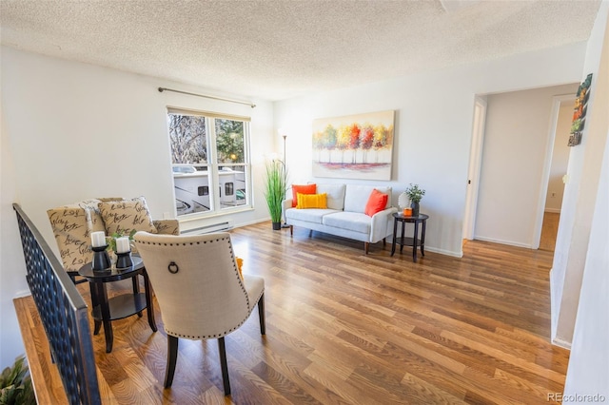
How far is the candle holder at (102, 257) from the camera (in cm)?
188.1
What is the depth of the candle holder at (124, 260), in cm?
195.1
